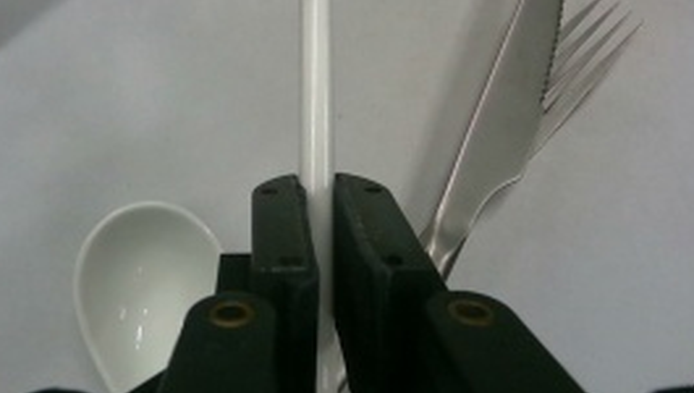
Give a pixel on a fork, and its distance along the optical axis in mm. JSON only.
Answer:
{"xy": [580, 53], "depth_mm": 219}

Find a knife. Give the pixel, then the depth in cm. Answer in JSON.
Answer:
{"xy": [506, 106], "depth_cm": 18.8}

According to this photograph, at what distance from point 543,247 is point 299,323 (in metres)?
0.14

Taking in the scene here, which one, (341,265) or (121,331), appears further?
(121,331)

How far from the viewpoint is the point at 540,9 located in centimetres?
19.7

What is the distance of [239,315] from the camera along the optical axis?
0.07 meters

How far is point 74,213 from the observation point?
0.537ft

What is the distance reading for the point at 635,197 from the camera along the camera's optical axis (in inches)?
8.34

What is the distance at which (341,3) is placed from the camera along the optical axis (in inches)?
7.89

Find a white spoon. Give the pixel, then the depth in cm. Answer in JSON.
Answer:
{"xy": [142, 289], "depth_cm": 16.3}

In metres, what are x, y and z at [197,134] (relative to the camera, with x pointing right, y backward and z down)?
(-0.048, -0.178, -0.020)

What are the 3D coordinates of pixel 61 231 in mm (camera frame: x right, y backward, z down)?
(-86, -162, 11)

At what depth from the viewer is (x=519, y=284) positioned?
7.65 inches

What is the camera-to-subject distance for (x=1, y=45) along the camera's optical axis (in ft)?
0.55

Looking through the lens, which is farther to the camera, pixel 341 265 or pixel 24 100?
pixel 24 100

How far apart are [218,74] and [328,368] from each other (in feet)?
0.39

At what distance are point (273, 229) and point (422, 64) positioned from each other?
13.5cm

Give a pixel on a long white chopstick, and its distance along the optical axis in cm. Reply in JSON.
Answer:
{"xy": [315, 27], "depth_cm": 9.9}

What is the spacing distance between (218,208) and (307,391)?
10.5 centimetres

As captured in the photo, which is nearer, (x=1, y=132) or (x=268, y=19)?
(x=1, y=132)

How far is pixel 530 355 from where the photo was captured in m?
0.07
